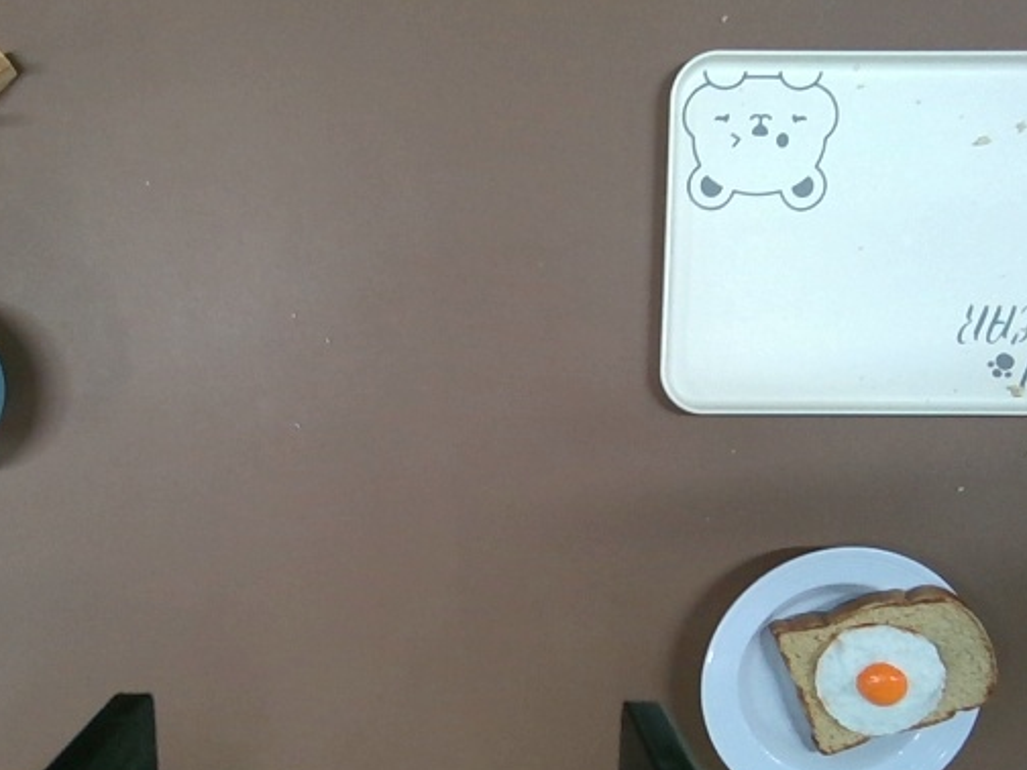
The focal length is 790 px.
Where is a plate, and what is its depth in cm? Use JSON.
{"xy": [754, 718], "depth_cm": 62.9}
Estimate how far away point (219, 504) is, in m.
0.633
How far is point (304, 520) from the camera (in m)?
0.634
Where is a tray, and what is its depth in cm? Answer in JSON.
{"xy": [877, 208], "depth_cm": 59.6}
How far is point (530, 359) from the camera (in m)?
0.616
